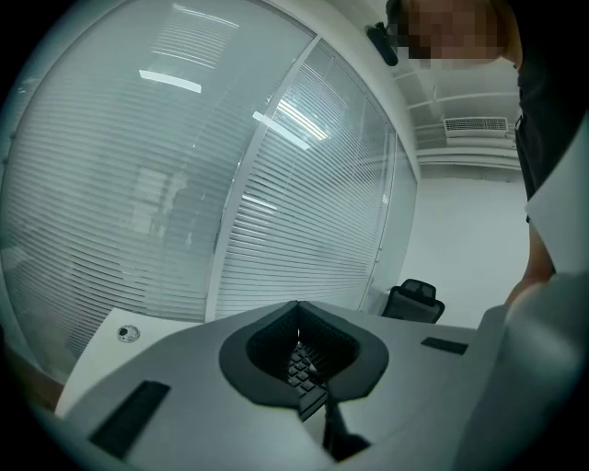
**What's the z-distance of the spot at pixel (292, 242) from the camera (centimeters)?**
52.4

**Tell which is farther away: the spot at pixel (388, 192) or the spot at pixel (346, 207).**
spot at pixel (388, 192)

**The spot at pixel (282, 154) is less than 20 centimeters from camera, true?**
No.

**Which one is closer up, the spot at pixel (192, 247) or the spot at pixel (327, 258)?**
spot at pixel (192, 247)

